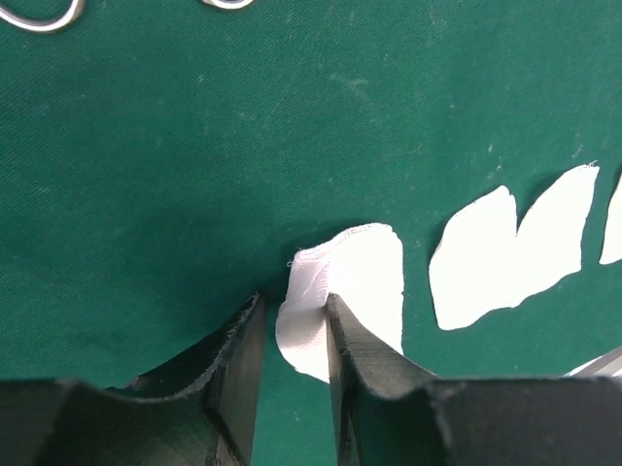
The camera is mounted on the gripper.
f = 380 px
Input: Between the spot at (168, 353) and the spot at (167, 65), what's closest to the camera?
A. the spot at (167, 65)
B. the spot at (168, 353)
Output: A. the spot at (167, 65)
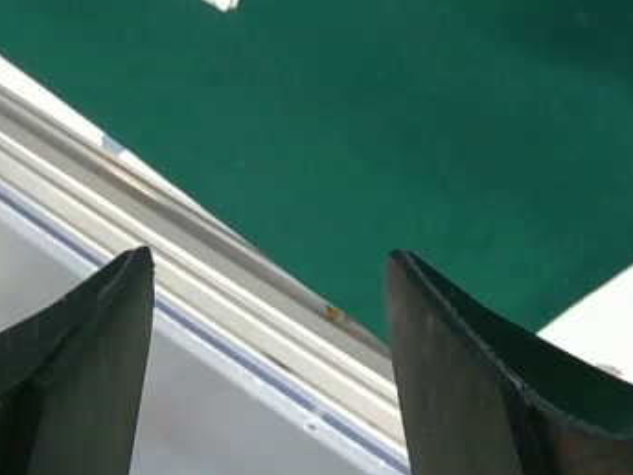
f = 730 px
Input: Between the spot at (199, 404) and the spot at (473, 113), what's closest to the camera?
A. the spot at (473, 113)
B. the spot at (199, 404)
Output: A. the spot at (473, 113)
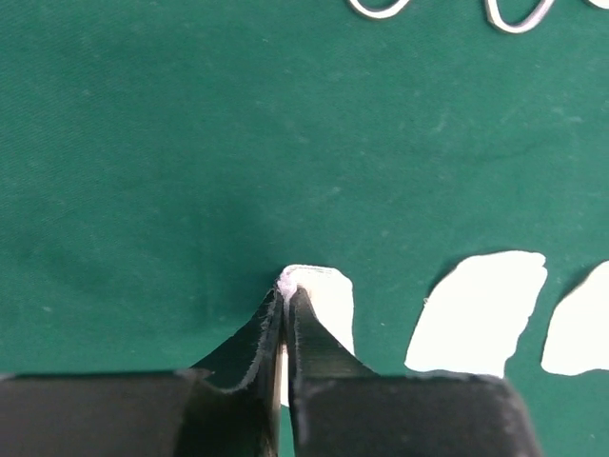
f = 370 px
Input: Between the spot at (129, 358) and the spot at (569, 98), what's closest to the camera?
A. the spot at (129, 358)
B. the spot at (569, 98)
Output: B. the spot at (569, 98)
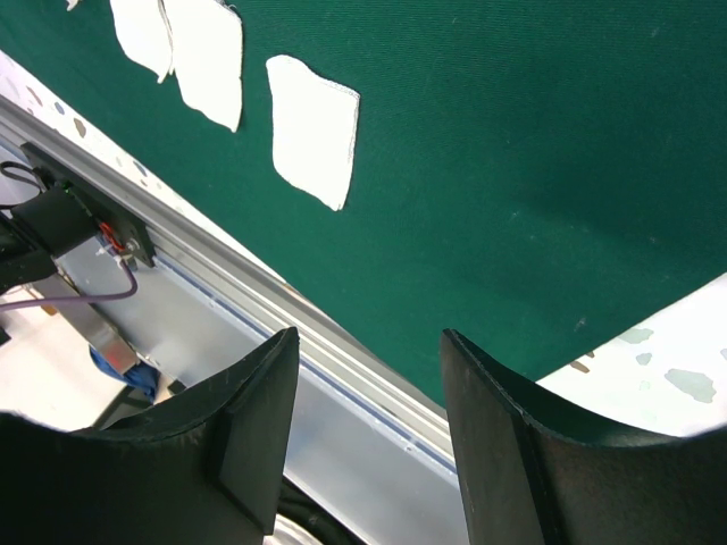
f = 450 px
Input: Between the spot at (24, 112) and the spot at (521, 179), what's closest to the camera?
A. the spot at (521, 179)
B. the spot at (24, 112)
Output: A. the spot at (521, 179)
